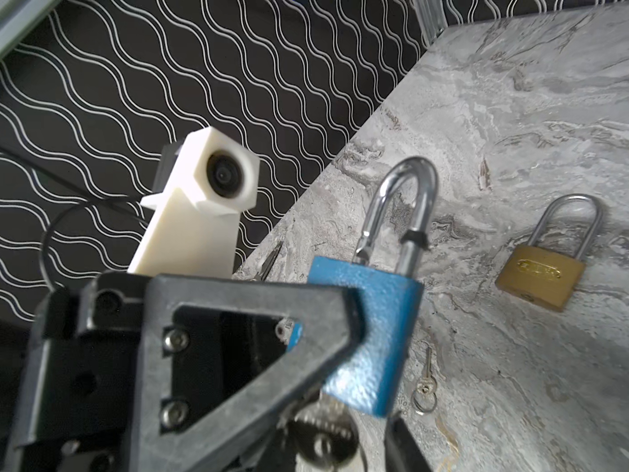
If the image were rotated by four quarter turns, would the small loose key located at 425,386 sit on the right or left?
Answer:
right
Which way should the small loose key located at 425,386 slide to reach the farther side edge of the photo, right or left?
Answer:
left
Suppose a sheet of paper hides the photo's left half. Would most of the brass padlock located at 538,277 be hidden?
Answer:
no
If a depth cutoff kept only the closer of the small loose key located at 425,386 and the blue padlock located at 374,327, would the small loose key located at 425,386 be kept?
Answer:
no
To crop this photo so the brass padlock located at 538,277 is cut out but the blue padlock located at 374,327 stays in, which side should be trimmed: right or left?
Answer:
right
